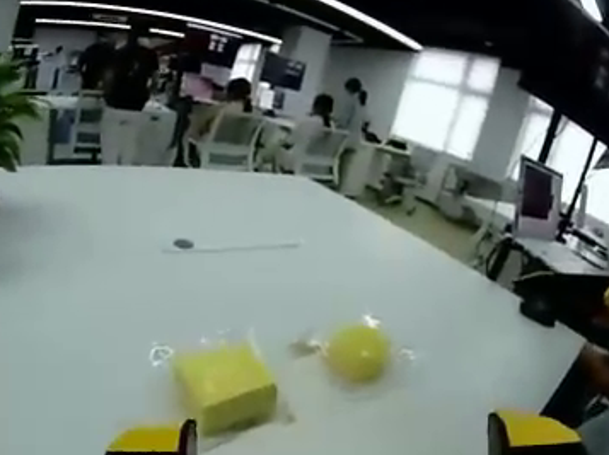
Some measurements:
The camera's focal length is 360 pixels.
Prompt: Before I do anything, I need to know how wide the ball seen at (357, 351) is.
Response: Around 0.079 meters

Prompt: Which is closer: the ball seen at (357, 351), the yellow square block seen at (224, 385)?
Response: The yellow square block

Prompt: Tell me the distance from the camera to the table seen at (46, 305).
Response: Around 0.352 meters

